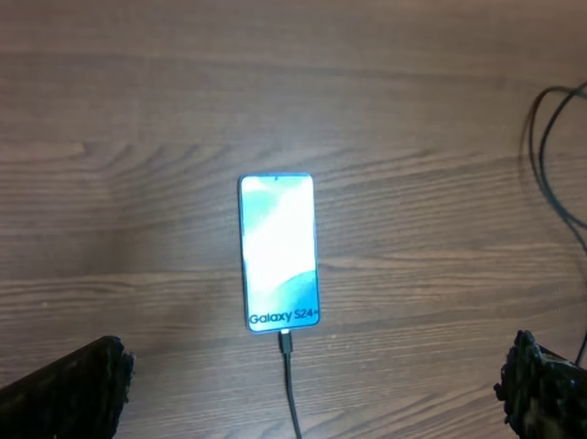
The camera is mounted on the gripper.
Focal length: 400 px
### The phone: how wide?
7.5 cm

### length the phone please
15.7 cm

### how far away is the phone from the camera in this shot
41.1 cm

